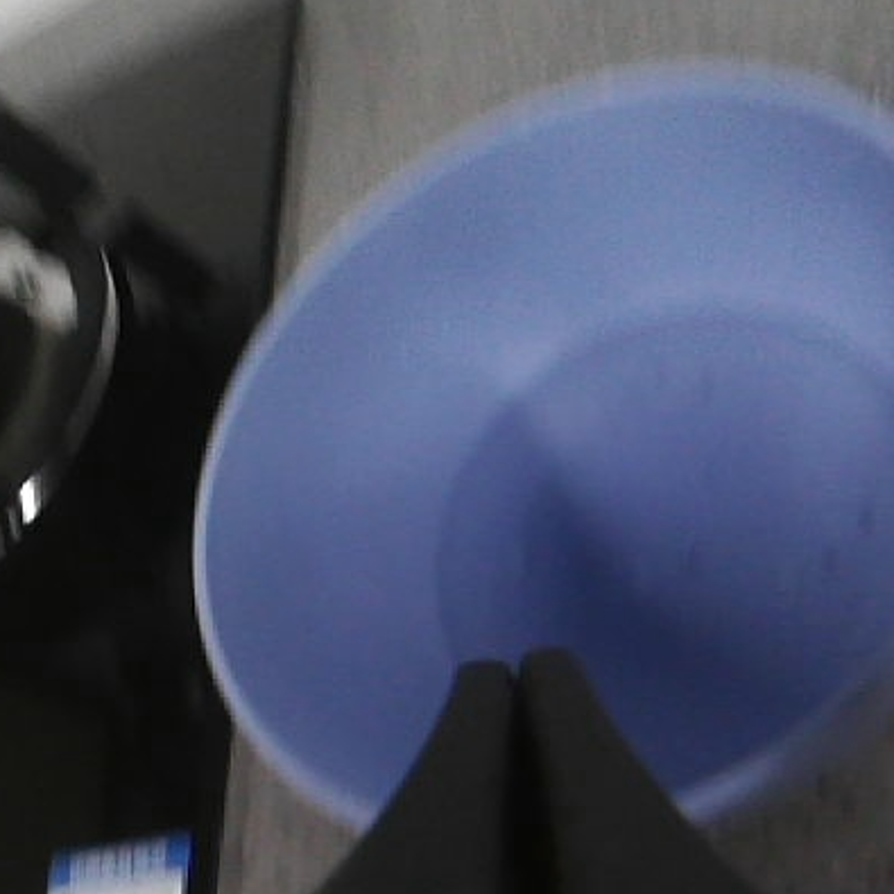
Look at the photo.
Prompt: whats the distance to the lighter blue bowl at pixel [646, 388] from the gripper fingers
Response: roughly 14.8 centimeters

